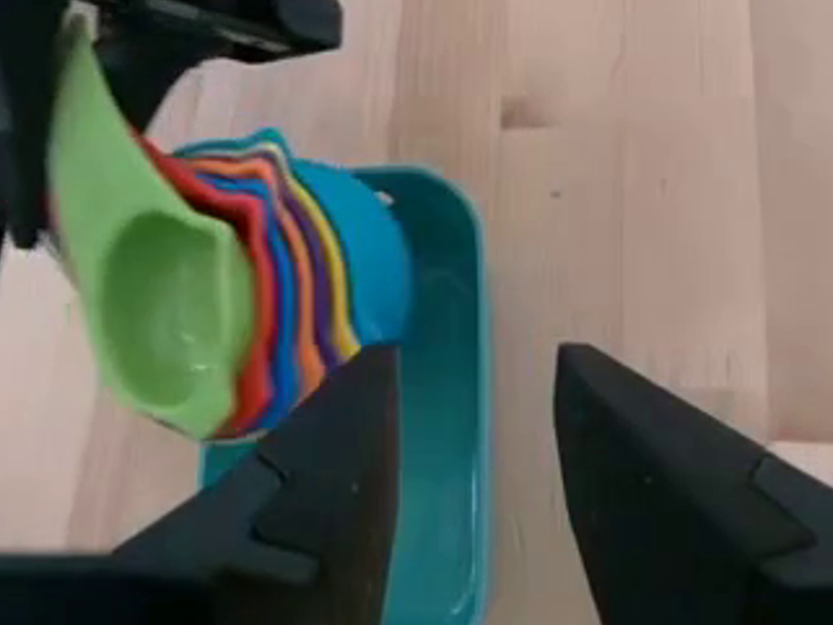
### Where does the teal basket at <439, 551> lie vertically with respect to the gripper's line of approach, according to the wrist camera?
Down 6.1 inches

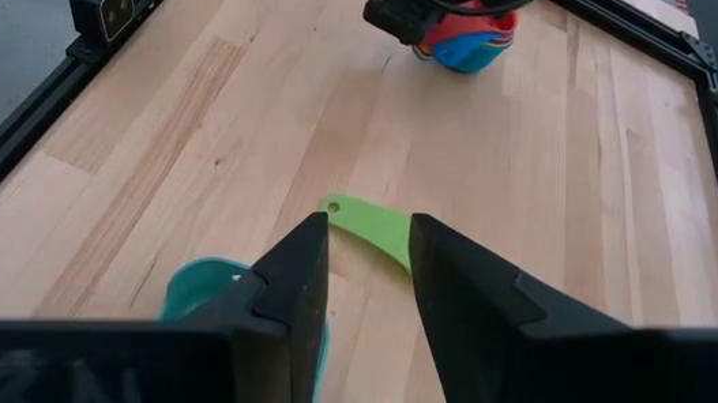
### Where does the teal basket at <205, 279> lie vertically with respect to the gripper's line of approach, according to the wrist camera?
Down 4.9 inches

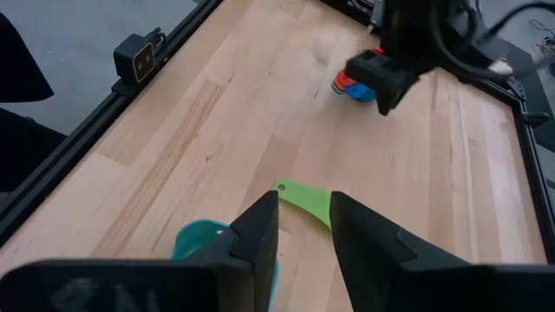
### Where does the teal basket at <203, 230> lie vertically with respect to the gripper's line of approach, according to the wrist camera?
Down 4.7 inches

